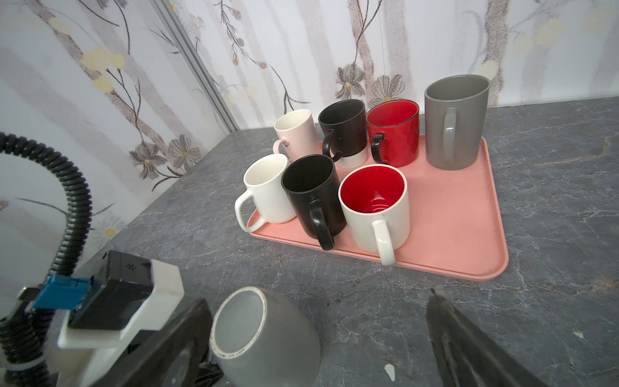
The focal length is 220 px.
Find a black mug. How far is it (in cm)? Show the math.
Location: (310, 180)
Edge pixels: (300, 158), (337, 233)
Size in pixels = sqrt((337 - 300)^2 + (233 - 158)^2) = 84 px
Real size: about 12.3 cm
Depth = focal length * real size / size in pixels = 220 * 12.3 / 84 = 32.2 cm
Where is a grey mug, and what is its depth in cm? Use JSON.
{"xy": [265, 343], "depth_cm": 17.2}
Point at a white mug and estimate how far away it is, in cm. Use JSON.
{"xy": [263, 187], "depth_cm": 34.2}
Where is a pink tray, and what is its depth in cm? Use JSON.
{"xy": [454, 245], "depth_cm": 27.2}
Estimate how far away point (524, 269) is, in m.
0.233
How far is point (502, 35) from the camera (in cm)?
41.3
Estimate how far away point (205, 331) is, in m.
0.091
